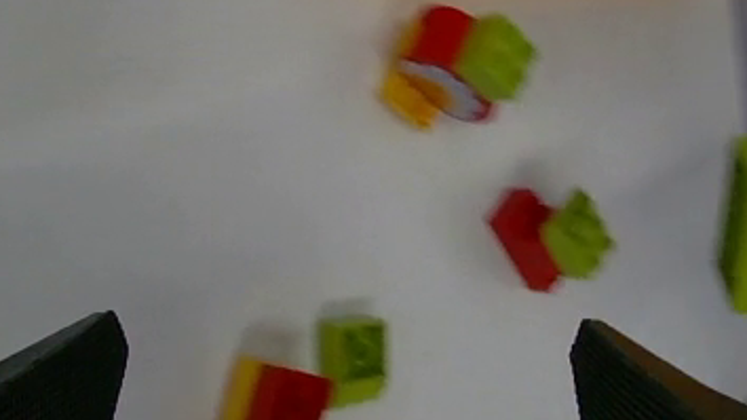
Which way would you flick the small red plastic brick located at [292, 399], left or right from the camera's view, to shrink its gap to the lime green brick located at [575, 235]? right
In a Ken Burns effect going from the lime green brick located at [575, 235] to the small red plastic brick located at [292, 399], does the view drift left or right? left
